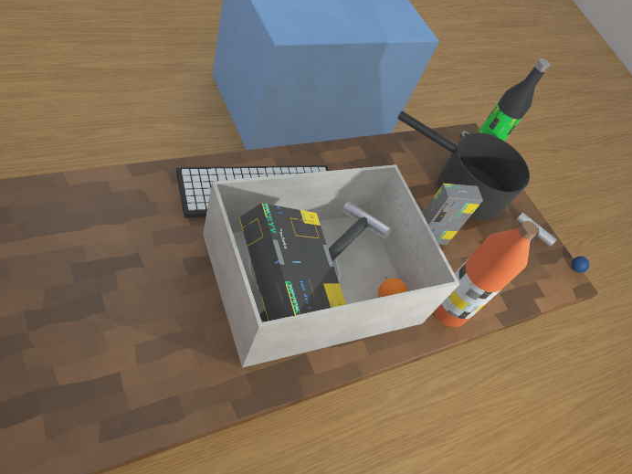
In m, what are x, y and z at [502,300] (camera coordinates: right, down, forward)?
(0.435, 0.149, 1.241)

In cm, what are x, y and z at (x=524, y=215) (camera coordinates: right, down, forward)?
(54.3, -5.5, 139.2)

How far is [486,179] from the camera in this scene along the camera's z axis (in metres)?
1.470

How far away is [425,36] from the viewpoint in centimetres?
230.6

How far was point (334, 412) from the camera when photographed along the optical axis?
1859 millimetres

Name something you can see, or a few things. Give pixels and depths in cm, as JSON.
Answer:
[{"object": "pot", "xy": [482, 164], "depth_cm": 147.5}, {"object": "ball", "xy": [580, 264], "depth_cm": 133.2}, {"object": "bottle", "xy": [487, 273], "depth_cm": 100.5}, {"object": "box", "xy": [290, 261], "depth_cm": 93.2}]

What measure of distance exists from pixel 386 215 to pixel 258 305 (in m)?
0.357

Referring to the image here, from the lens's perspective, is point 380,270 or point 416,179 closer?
point 380,270

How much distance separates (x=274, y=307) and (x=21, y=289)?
0.452m

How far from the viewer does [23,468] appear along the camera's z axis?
0.804m

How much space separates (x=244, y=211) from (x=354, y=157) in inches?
16.05

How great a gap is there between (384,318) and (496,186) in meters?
0.639

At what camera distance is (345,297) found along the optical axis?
112.7 cm

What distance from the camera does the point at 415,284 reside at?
1.137 meters

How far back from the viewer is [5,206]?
3.423ft

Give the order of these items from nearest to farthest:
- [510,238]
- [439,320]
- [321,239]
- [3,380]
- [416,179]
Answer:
[3,380] → [510,238] → [321,239] → [439,320] → [416,179]

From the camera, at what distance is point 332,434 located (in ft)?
5.949

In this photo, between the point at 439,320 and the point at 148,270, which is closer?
the point at 148,270
